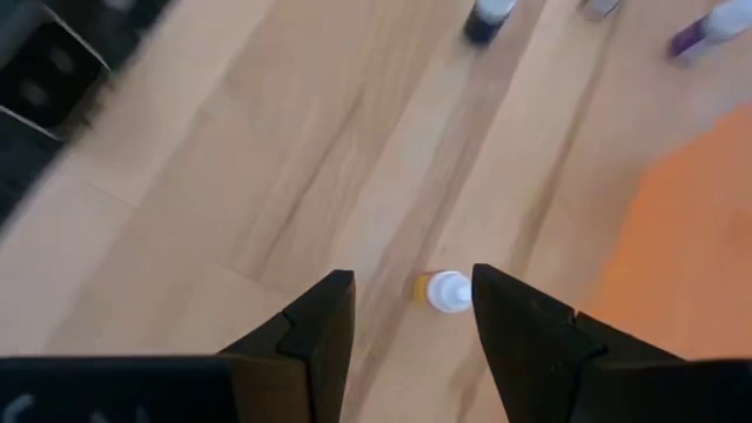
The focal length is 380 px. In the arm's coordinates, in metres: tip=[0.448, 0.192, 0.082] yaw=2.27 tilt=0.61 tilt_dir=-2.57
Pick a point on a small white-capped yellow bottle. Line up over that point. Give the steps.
Small white-capped yellow bottle: pixel (444, 291)
Spot straight below the gripper: (385, 289)
Error right in the image ≈ 0.019 m
Error up in the image ≈ -0.002 m
Image right, in the arm's axes = (cos(yaw), sin(yaw)) = (cos(2.27), sin(2.27)) = (-0.644, 0.765)
Image up, in the arm's axes = (-sin(yaw), cos(yaw)) = (-0.765, -0.644)
Move = error right × image right + error up × image up = 0.019 × (-0.644, 0.765) + (-0.002) × (-0.765, -0.644) = (-0.011, 0.016) m
Goal = tip + move = (0.448, 0.192) + (-0.011, 0.016) = (0.437, 0.208) m
Length of the move = √((-0.011)² + 0.016²) = 0.019 m
Lined up to begin with (within 0.02 m)? 0.019 < 0.02, so yes
